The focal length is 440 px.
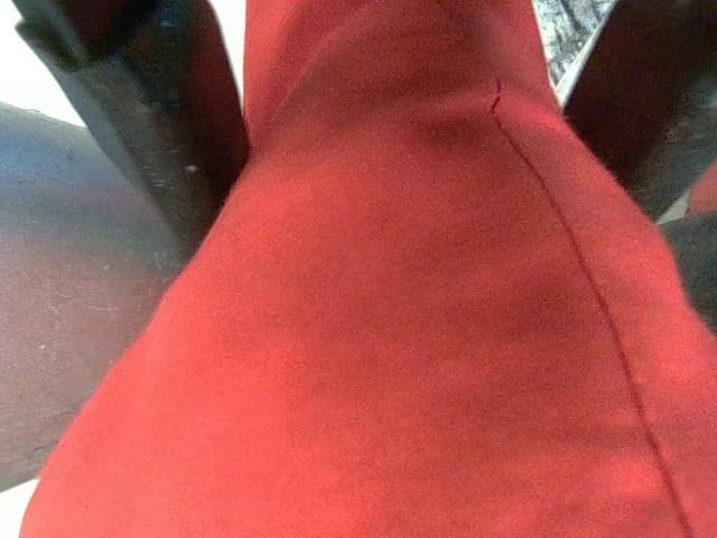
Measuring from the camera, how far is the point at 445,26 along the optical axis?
72 millimetres

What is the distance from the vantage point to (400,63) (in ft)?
0.22

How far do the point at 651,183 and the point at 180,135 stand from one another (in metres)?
0.07

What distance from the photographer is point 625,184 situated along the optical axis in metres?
0.07

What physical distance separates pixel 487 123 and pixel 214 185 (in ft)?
0.13

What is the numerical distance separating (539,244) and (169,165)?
4.9 centimetres

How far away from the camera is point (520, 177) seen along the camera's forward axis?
0.187 ft

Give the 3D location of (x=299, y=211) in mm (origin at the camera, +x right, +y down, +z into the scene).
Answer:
(-8, -8, 59)

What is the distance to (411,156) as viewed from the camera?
5.9 centimetres

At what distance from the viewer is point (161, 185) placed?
6.1cm

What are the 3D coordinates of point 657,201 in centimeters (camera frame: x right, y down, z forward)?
(4.8, -1.2, 7.1)

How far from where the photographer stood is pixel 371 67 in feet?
0.23

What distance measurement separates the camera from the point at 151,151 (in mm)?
57

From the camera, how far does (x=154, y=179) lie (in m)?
0.06

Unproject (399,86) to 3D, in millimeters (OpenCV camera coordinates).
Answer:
(6, -27, 64)

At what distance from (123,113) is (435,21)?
0.166ft

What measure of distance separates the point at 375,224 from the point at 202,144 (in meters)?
0.03
